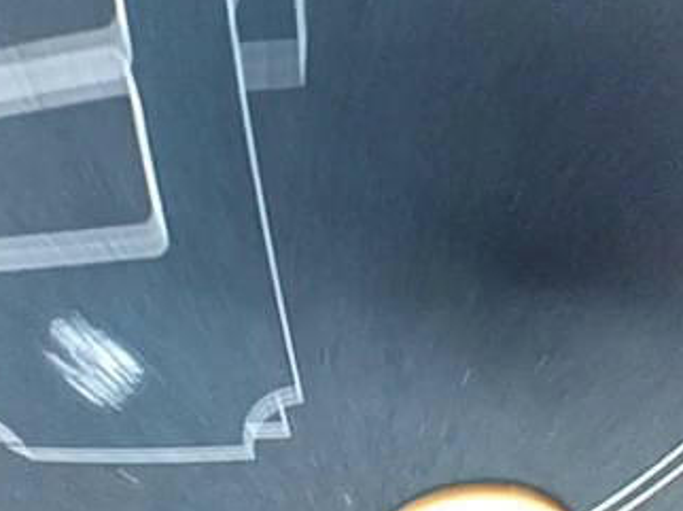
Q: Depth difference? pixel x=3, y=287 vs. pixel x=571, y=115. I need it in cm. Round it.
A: 2 cm
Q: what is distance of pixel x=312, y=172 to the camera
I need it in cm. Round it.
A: 13 cm
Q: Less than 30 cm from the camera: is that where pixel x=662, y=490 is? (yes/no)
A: yes
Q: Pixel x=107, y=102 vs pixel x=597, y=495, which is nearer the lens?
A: pixel x=107, y=102
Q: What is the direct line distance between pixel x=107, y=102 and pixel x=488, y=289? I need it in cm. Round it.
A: 8 cm
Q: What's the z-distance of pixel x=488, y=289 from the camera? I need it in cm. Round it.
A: 13 cm
